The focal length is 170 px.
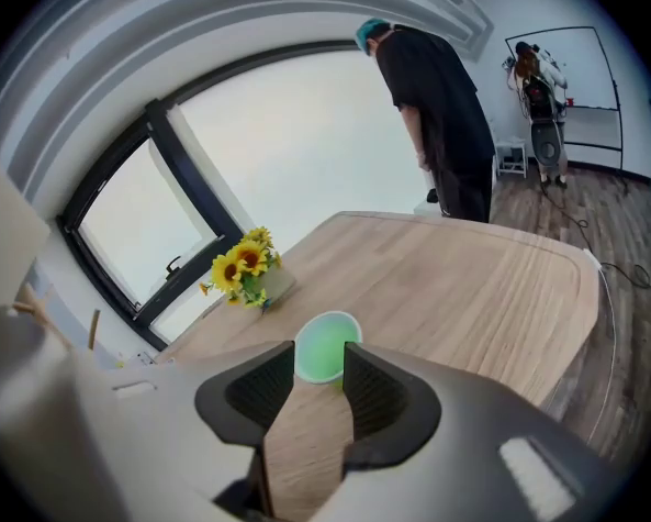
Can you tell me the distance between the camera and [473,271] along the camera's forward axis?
0.19m

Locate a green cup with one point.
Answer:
(326, 345)

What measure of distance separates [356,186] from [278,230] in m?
0.60

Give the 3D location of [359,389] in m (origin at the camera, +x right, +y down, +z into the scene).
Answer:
(0.021, 0.078, 0.085)

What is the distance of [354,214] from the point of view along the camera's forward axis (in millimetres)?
609

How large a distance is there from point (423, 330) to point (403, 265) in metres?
0.13

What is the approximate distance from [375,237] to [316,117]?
3.110ft

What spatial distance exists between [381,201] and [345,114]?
2.182ft

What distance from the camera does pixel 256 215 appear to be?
88.0 cm

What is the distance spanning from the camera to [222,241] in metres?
0.79

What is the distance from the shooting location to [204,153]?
2.176 ft

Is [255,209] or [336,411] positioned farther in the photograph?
[255,209]

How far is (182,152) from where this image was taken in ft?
1.81

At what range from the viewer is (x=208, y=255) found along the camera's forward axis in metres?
0.78

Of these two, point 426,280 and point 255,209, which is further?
point 255,209

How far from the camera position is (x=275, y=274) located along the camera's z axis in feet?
1.25

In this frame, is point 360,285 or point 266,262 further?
point 266,262

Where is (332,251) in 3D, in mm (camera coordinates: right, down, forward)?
(19, -28, 465)
